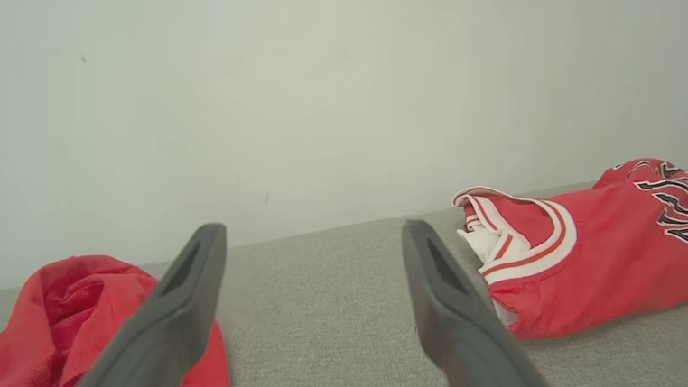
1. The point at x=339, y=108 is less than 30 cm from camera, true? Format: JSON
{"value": false}
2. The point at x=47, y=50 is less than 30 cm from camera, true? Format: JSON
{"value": false}
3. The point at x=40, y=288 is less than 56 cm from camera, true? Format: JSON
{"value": true}
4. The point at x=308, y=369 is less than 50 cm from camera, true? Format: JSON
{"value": true}
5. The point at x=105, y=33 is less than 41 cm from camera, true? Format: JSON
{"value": false}
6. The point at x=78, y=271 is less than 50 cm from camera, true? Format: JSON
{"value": true}
